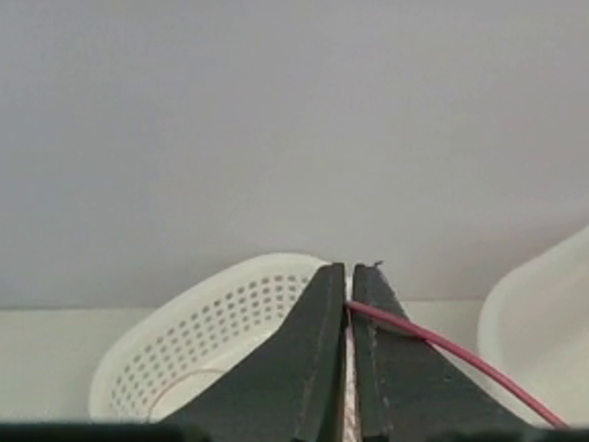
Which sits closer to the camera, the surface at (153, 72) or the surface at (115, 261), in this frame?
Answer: the surface at (153, 72)
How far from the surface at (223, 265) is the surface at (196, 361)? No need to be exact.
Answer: 9 cm
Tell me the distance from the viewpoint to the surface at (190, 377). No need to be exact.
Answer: 71 cm
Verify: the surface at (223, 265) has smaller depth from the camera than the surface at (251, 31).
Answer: nope
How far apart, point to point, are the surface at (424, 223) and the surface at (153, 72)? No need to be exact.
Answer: 27 cm
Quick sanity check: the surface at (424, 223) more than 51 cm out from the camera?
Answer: yep
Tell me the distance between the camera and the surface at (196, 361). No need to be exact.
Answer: 72 cm
